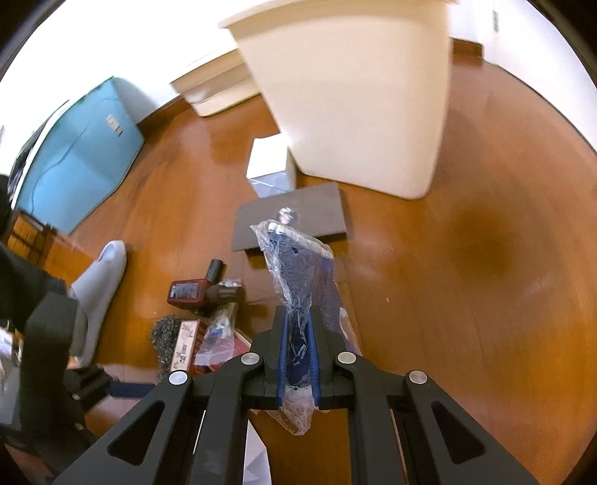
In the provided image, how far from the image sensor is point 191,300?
9.70 inches

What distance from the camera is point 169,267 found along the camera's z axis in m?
0.360

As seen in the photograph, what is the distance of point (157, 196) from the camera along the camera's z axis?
48.2 cm

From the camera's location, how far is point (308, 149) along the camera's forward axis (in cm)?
27.8

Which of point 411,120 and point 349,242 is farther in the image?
point 349,242

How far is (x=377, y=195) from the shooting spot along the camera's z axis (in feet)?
0.994

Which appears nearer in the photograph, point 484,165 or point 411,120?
point 411,120

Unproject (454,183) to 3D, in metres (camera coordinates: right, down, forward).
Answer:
(0.235, -0.107, 0.276)

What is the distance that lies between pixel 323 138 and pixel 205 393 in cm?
26.5

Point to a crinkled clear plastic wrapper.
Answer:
(299, 276)

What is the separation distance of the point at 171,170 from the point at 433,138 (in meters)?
0.590

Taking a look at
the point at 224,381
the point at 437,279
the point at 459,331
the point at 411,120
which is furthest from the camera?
the point at 437,279

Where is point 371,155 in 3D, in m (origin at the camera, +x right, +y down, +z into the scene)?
(0.082, -0.111, 0.230)

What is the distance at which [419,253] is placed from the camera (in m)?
0.251

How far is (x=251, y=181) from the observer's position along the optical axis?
313 mm

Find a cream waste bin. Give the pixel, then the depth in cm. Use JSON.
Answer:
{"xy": [355, 93], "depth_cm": 16.5}

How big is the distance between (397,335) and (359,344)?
0.142ft

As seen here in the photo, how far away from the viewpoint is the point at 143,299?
1.147ft

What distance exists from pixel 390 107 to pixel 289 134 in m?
0.143
